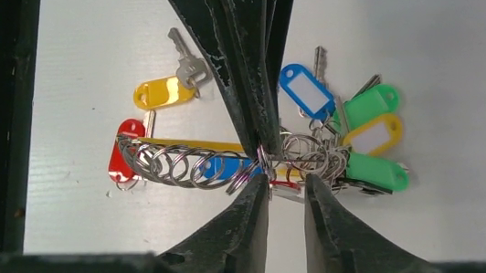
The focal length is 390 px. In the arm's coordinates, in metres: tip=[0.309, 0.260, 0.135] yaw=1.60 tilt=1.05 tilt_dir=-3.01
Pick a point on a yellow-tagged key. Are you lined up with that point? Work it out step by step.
Yellow-tagged key: pixel (162, 92)
Going straight down, the gripper lands at: (316, 189)
Offset right in the picture: about -0.115 m
Offset up in the picture: about 0.072 m
Picture right, in the arm's axes = (cos(yaw), sin(yaw)) = (cos(1.60), sin(1.60)) = (-0.029, 1.000)
Picture up, in the arm's axes = (-sin(yaw), cos(yaw)) = (-1.000, -0.029)
Move = offset right * picture right + offset up * picture up = -0.115 * (-0.029, 1.000) + 0.072 * (-1.000, -0.029) = (-0.069, -0.117) m
Goal = tip + move = (0.309, 0.260) + (-0.069, -0.117) = (0.240, 0.143) m
Length of the move = sqrt((-0.069)^2 + (-0.117)^2) = 0.136 m
Lined up (within 0.02 m)? 0.136 >= 0.02, so no
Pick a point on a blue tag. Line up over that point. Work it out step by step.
Blue tag: pixel (307, 91)
Going straight down, the gripper lands at: (316, 189)
Offset right in the picture: about -0.006 m
Offset up in the picture: about 0.068 m
Picture right, in the arm's axes = (cos(yaw), sin(yaw)) = (cos(1.60), sin(1.60)) = (-0.029, 1.000)
Picture up, in the arm's axes = (-sin(yaw), cos(yaw)) = (-1.000, -0.029)
Move = offset right * picture right + offset up * picture up = -0.006 * (-0.029, 1.000) + 0.068 * (-1.000, -0.029) = (-0.068, -0.008) m
Goal = tip + move = (0.309, 0.260) + (-0.068, -0.008) = (0.241, 0.252) m
Length of the move = sqrt((-0.068)^2 + (-0.008)^2) = 0.068 m
Already lined up (within 0.02 m)? 0.068 >= 0.02, so no
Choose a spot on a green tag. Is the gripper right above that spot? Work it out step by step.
Green tag: pixel (376, 101)
Going straight down, the gripper lands at: (316, 189)
Offset right in the picture: about 0.042 m
Offset up in the picture: about 0.059 m
Picture right, in the arm's axes = (cos(yaw), sin(yaw)) = (cos(1.60), sin(1.60)) = (-0.029, 1.000)
Picture up, in the arm's axes = (-sin(yaw), cos(yaw)) = (-1.000, -0.029)
Move = offset right * picture right + offset up * picture up = 0.042 * (-0.029, 1.000) + 0.059 * (-1.000, -0.029) = (-0.060, 0.040) m
Goal = tip + move = (0.309, 0.260) + (-0.060, 0.040) = (0.249, 0.300) m
Length of the move = sqrt((-0.060)^2 + 0.040^2) = 0.072 m
Lined up (within 0.02 m)? 0.072 >= 0.02, so no
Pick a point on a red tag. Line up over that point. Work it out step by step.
Red tag: pixel (132, 128)
Going straight down, the gripper lands at: (316, 189)
Offset right in the picture: about -0.140 m
Offset up in the picture: about 0.046 m
Picture right, in the arm's axes = (cos(yaw), sin(yaw)) = (cos(1.60), sin(1.60)) = (-0.029, 1.000)
Picture up, in the arm's axes = (-sin(yaw), cos(yaw)) = (-1.000, -0.029)
Move = offset right * picture right + offset up * picture up = -0.140 * (-0.029, 1.000) + 0.046 * (-1.000, -0.029) = (-0.042, -0.141) m
Goal = tip + move = (0.309, 0.260) + (-0.042, -0.141) = (0.267, 0.119) m
Length of the move = sqrt((-0.042)^2 + (-0.141)^2) = 0.147 m
Already lined up (within 0.02 m)? 0.147 >= 0.02, so no
